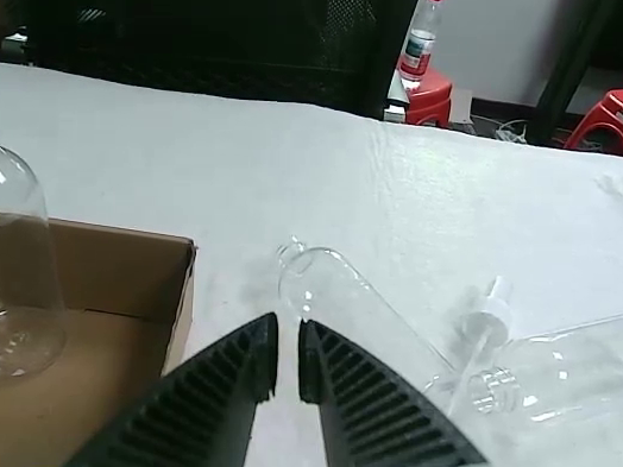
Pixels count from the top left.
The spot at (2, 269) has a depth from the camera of 186 mm.
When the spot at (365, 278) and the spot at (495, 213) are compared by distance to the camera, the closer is the spot at (365, 278).
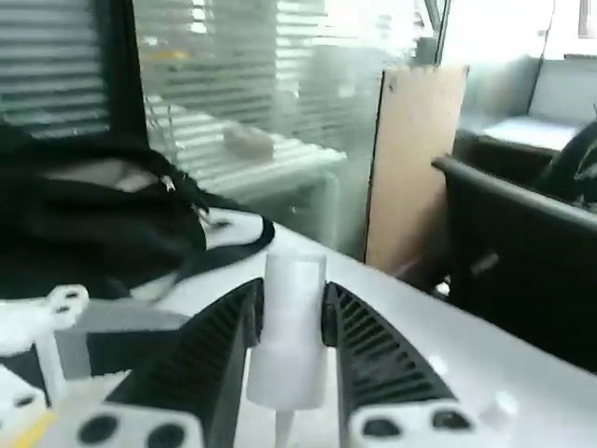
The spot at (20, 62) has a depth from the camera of 657 mm.
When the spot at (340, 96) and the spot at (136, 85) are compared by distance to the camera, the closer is the spot at (136, 85).
